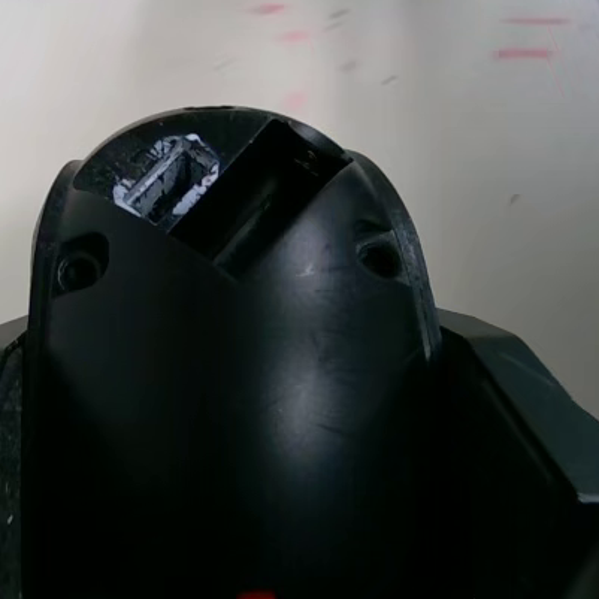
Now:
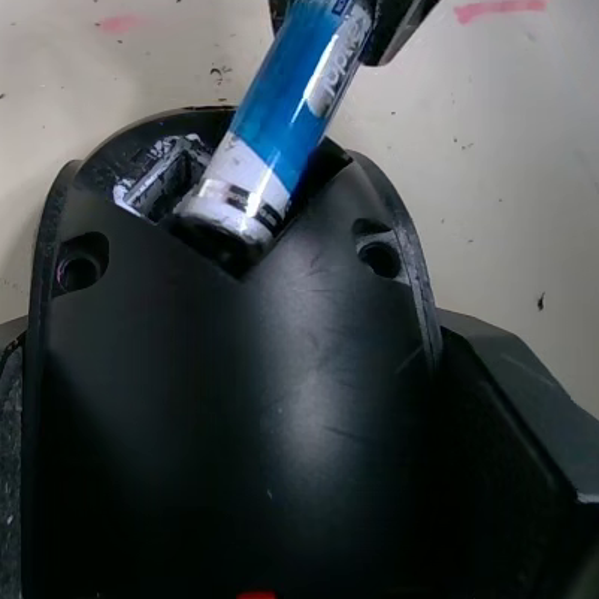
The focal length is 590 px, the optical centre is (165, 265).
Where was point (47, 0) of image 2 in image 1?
[267, 28]
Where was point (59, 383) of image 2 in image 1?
on the gripper
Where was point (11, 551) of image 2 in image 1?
on the gripper
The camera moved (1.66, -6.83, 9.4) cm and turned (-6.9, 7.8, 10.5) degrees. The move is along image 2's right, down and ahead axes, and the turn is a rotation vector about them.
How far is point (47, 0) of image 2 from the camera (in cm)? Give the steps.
Match in image 1: (267, 28)
Lens distortion: small
With the camera's turn undone = (267, 28) rotated by (6.9, -7.8, -10.5) degrees = (136, -64)
Parallax in x = 136 − 47 = 89 px
Pixels from centre = 136 − 165 = -29 px
Depth = (focal length × move right − pixels from centre × move ahead) / parallax = (590 × 1.66 − (-29) × 9.4) / 89 = (979.4 − (-272.6)) / 89 = 1252 / 89 = 14.1 cm
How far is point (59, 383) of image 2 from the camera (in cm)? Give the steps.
Match in image 1: it moves with the camera, so can't triangulate
Estimated depth ≈ 7.5 cm
